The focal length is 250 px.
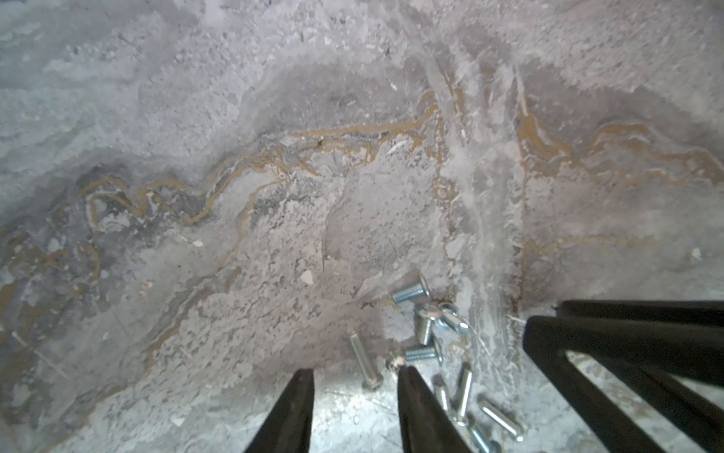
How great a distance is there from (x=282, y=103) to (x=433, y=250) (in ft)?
0.280

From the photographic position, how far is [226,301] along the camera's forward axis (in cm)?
10.1

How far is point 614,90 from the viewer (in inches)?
4.82

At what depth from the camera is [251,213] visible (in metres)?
0.102

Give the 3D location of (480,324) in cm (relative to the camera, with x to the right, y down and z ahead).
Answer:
(5.3, 4.1, 11.5)

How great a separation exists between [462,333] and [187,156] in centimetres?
13.4

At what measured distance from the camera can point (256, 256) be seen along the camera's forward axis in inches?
4.01

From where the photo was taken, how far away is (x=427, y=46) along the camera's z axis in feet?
0.361

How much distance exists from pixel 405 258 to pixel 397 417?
66 millimetres

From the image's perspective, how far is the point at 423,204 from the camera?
0.364 ft

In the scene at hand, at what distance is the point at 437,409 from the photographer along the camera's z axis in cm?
7.1

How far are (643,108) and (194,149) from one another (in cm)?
20.1

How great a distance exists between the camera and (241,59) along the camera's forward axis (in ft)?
0.329

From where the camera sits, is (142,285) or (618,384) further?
(618,384)

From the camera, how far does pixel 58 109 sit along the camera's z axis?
3.61 inches

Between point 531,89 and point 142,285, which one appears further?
point 531,89

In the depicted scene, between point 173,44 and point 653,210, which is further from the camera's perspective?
point 653,210

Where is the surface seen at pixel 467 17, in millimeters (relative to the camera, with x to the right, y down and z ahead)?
(45, -84, 112)

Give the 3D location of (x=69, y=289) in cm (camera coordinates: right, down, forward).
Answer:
(-11.1, 2.2, 9.3)

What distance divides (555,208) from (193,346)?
166 millimetres

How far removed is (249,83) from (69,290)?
0.101m
